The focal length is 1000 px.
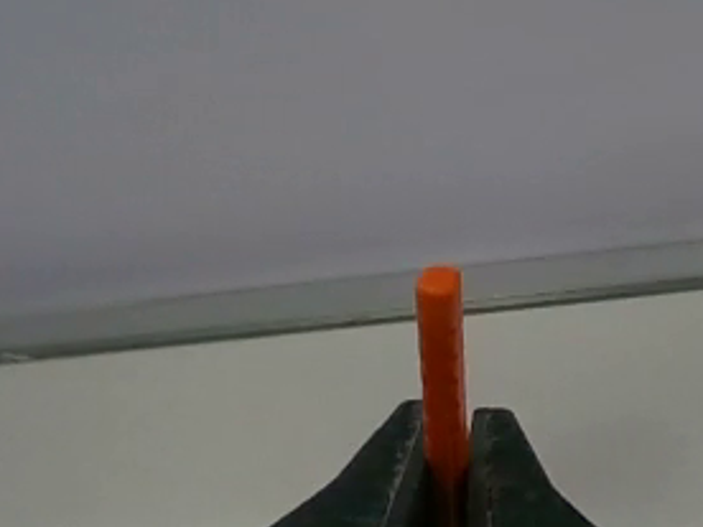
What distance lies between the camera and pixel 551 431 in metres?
0.450

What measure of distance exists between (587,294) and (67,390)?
27.2 centimetres

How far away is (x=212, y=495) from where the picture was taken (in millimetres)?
482

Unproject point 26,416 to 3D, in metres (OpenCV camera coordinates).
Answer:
(-0.165, 0.079, 0.536)

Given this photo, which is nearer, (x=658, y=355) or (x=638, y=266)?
(x=658, y=355)

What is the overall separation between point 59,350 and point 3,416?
0.045 m

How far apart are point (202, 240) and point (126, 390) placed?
0.087 meters

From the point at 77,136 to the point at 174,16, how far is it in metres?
0.091

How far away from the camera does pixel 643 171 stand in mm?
448

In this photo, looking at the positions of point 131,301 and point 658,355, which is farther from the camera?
point 131,301

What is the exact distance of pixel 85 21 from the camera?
39.4cm

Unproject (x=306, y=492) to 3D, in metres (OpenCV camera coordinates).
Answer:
(-0.020, 0.107, 0.468)

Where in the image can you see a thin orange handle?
[441, 337]

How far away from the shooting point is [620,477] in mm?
430

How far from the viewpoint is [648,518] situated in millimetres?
417

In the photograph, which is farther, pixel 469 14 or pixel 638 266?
pixel 638 266

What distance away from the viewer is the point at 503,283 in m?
0.504

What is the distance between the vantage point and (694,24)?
1.213 ft
